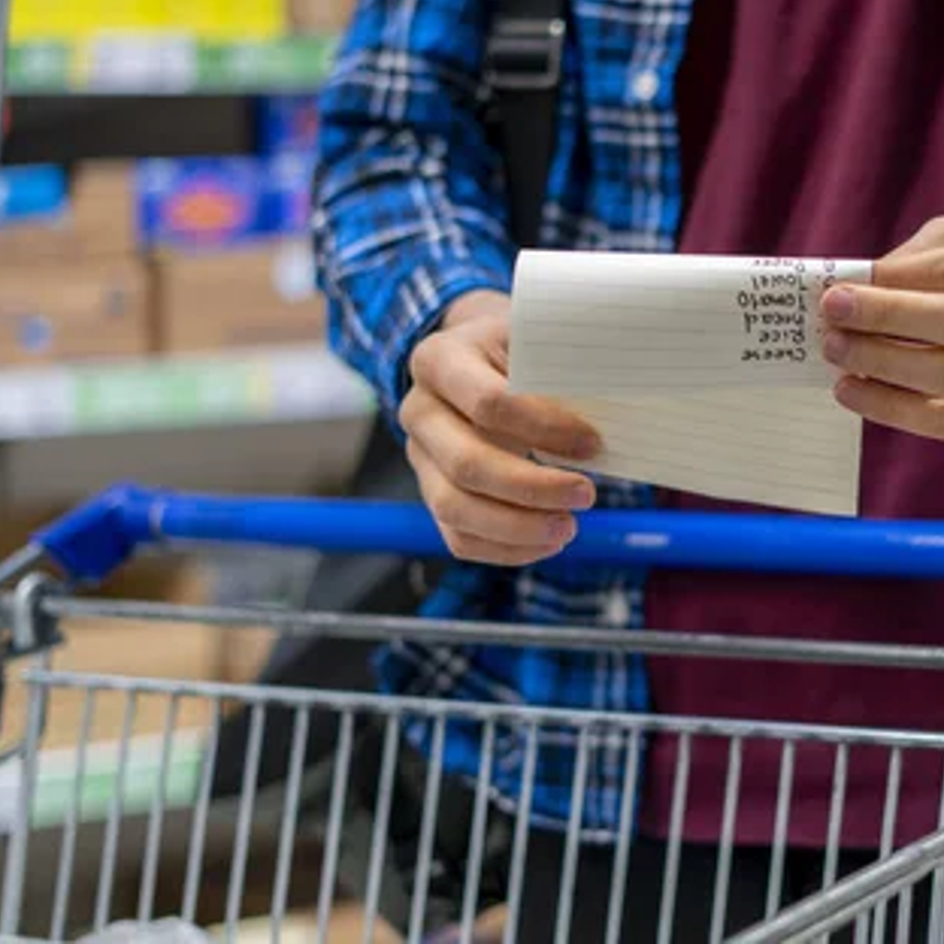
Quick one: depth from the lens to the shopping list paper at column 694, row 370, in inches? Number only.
54.9
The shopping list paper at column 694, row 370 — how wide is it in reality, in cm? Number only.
11.0
